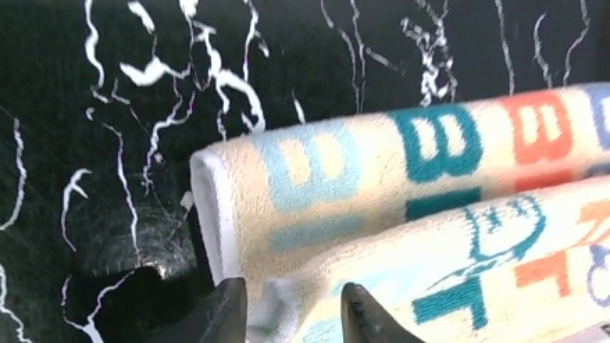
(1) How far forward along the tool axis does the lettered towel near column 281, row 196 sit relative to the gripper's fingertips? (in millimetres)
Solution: Estimated 42 millimetres.
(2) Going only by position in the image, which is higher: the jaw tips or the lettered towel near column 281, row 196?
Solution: The lettered towel near column 281, row 196 is higher in the image.
